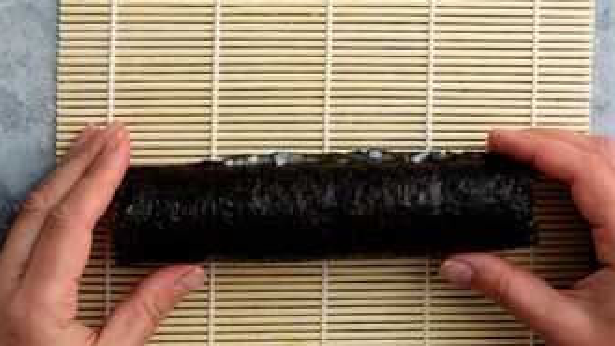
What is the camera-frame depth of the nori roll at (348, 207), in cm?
70.4
